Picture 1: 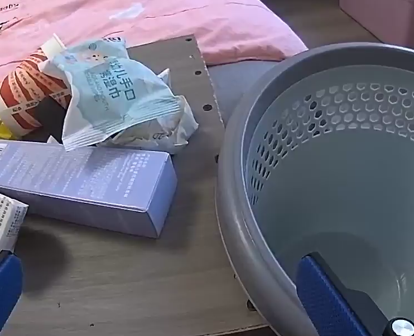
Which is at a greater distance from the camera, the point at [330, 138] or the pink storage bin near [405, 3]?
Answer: pink storage bin near [405, 3]
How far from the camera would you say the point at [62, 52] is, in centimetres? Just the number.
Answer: 23.2
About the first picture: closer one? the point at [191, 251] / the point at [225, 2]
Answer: point at [191, 251]
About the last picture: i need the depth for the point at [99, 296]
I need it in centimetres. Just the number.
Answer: 18.0
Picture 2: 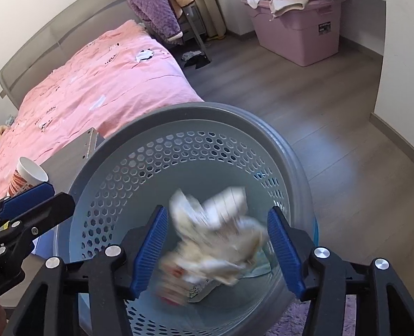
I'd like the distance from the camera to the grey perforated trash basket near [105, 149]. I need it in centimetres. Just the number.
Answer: 25.2
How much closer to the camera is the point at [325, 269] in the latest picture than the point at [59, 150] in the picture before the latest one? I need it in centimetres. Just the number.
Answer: 15.5
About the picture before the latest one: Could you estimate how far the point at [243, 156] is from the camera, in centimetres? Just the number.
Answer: 20.0
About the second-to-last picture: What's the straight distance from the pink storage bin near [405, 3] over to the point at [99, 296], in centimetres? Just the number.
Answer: 151.6
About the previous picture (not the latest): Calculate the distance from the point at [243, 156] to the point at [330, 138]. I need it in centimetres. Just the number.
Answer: 16.0
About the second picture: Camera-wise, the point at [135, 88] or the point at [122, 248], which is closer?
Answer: point at [122, 248]
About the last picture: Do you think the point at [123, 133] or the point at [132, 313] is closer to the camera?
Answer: point at [132, 313]
